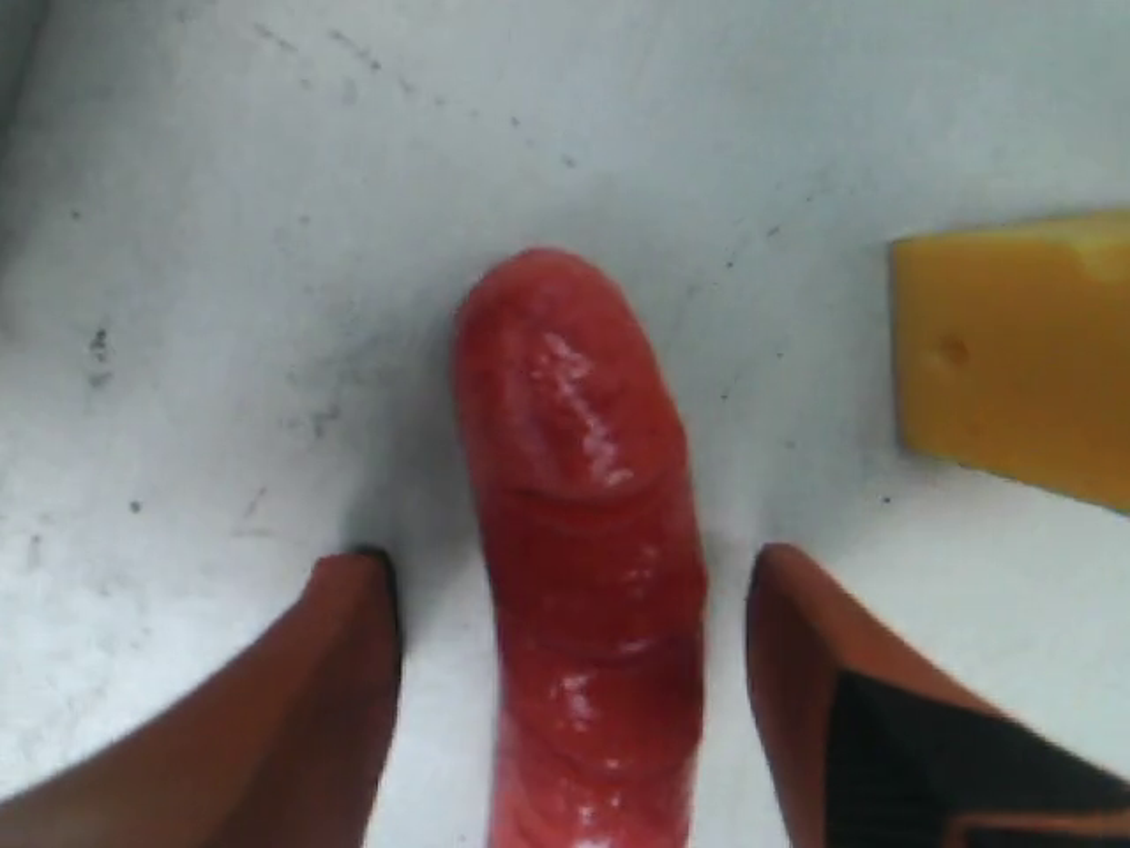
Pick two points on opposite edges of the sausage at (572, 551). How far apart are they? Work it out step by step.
True size ≈ 2.6 cm
Endpoints: (486, 558), (698, 541)
Size in pixels = √((698 − 486)² + (558 − 541)²) = 213 px
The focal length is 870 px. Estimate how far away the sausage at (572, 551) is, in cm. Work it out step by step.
Depth = focal length × true size ÷ size in pixels = 870 × 2.6 ÷ 213 = 10.6 cm
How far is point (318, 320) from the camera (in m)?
0.11
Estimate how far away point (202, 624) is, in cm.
11.9
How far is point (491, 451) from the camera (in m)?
0.10
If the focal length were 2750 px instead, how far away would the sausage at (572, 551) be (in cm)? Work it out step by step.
Depth = focal length × true size ÷ size in pixels = 2750 × 2.6 ÷ 213 = 33.6 cm
